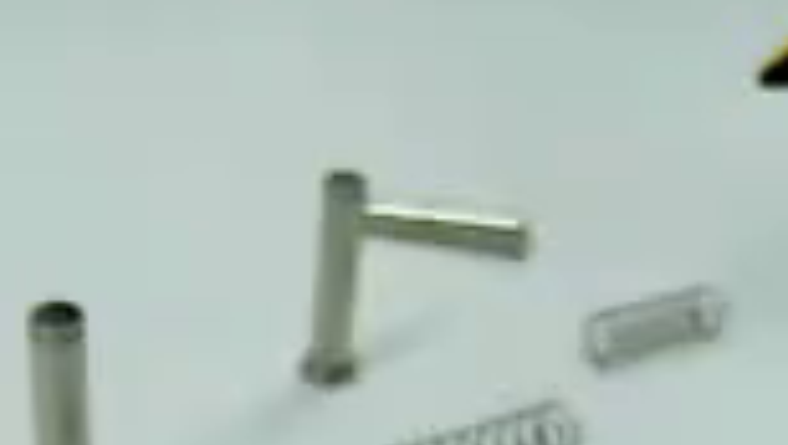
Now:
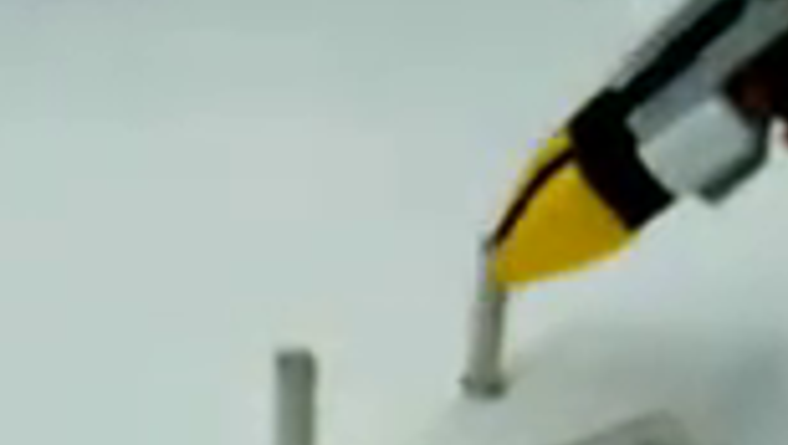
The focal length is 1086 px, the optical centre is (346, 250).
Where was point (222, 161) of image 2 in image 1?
[247, 35]
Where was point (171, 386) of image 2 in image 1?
[196, 231]
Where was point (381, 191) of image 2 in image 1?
[409, 72]
